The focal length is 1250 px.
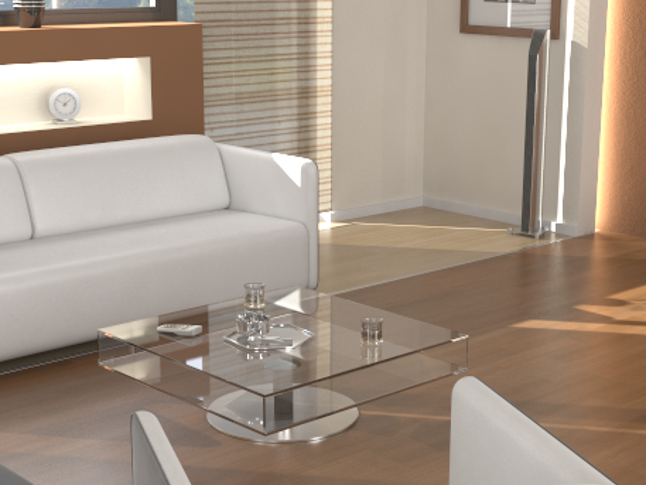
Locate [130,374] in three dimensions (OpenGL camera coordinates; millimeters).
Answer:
(-645, -443, -4233)

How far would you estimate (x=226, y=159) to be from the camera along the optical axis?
6.04 metres

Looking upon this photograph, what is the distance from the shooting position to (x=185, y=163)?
591cm

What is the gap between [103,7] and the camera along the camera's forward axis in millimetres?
6545

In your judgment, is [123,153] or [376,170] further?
[376,170]

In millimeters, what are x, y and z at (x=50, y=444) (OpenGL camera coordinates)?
(-886, -658, -4096)

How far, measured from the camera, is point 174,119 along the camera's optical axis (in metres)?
6.53

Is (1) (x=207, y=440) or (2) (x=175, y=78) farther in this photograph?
(2) (x=175, y=78)

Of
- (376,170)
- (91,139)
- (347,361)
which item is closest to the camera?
(347,361)

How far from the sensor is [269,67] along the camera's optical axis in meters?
7.00

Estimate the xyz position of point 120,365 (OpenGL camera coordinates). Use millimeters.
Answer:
(-692, -422, -4320)

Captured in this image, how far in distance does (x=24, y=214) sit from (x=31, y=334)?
743 millimetres

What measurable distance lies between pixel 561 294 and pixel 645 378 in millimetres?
1219

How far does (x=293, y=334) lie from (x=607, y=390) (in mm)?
1224

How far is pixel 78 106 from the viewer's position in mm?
6264

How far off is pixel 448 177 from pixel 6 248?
11.2 ft

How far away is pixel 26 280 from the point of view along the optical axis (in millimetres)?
4741

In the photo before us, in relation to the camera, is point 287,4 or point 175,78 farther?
point 287,4

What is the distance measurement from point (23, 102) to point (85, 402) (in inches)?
87.6

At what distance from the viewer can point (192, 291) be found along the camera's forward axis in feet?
17.3

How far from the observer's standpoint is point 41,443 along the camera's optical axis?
4107 mm

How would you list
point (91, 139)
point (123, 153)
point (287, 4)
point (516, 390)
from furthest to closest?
point (287, 4) > point (91, 139) > point (123, 153) > point (516, 390)

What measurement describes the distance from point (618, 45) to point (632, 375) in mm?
2872
